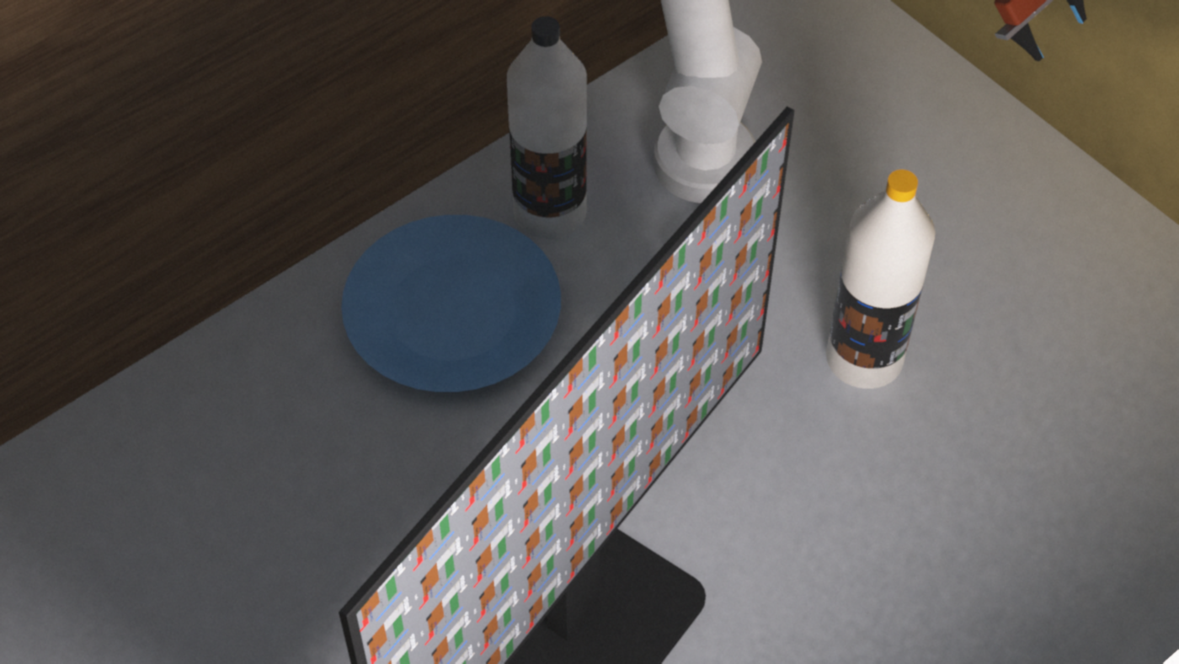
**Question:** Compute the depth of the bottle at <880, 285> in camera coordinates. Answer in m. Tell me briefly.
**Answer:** From the lens, the bottle at <880, 285> is about 1.94 meters away.

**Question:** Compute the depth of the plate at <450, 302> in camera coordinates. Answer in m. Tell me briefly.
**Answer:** From the lens, the plate at <450, 302> is about 2.16 meters away.

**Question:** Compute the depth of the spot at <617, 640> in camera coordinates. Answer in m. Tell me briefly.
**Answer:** From the lens, the spot at <617, 640> is about 1.91 meters away.

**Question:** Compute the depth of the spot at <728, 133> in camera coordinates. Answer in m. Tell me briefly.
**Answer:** From the lens, the spot at <728, 133> is about 2.15 meters away.

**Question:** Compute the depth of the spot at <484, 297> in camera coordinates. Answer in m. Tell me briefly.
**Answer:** From the lens, the spot at <484, 297> is about 2.17 meters away.

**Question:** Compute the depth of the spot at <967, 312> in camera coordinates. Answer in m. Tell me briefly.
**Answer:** From the lens, the spot at <967, 312> is about 2.16 meters away.

